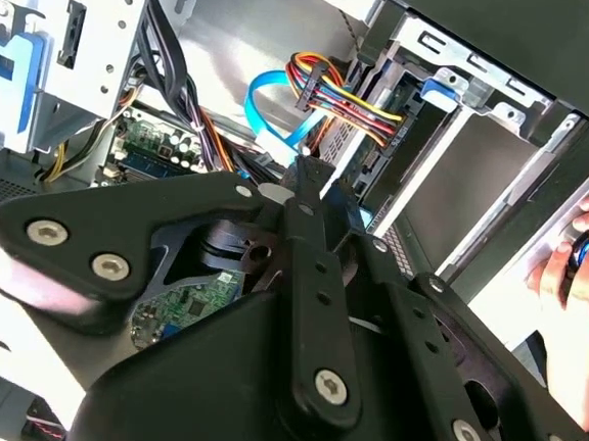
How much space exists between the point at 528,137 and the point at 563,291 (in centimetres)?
29.1

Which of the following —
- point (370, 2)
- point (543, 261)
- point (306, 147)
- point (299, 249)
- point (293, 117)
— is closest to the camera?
point (299, 249)

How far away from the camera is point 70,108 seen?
0.231m

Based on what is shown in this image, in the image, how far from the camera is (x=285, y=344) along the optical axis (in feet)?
0.235

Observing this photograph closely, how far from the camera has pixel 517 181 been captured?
0.676ft

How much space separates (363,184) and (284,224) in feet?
0.399

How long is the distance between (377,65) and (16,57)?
18.4cm

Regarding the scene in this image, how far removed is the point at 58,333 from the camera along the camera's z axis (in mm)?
65

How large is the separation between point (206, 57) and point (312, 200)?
0.252m

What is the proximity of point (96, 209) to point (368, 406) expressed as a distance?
63 mm

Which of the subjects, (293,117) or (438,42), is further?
(293,117)

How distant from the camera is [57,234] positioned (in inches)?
2.73

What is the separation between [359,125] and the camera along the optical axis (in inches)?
7.93

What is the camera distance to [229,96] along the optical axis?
1.136ft

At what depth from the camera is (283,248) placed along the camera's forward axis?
0.102m

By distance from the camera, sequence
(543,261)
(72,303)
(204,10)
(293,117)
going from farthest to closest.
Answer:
(543,261) → (293,117) → (204,10) → (72,303)

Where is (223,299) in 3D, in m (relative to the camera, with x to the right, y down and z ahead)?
(-0.078, 0.086, 0.441)

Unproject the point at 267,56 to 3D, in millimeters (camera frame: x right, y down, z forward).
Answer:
(-22, -135, 330)

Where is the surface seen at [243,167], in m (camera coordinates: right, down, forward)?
(-0.038, -0.040, 0.306)

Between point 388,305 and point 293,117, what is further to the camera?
point 293,117

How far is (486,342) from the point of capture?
10.3 centimetres

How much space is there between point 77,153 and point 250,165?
0.166 m

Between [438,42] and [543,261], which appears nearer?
[438,42]
